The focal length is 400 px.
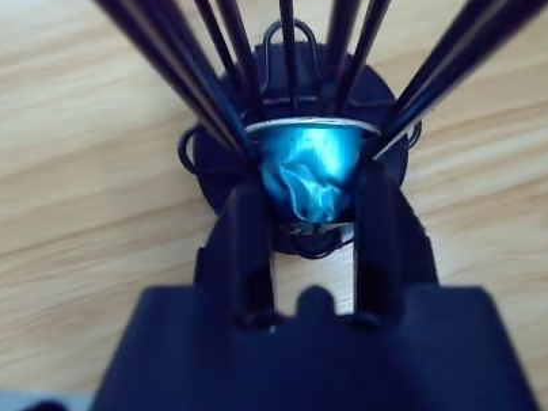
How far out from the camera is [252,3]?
0.714ft

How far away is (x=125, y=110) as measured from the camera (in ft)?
0.719

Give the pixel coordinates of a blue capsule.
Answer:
[305, 167]

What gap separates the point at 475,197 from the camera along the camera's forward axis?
205mm

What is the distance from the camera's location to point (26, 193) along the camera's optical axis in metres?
0.220

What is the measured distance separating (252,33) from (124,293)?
0.152 m

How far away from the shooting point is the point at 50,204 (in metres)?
0.219

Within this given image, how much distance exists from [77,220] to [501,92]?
0.234 meters

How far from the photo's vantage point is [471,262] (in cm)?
20.4

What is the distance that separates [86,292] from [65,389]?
4.9cm

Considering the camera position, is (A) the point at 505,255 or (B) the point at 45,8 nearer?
(A) the point at 505,255

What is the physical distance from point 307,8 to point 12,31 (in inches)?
6.23

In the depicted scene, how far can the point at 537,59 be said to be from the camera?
0.206 meters

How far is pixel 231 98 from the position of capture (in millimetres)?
201

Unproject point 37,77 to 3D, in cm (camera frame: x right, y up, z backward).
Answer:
(-12.5, 6.8, -22.3)

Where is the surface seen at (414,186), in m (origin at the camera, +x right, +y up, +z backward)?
(0.074, 0.010, -0.208)
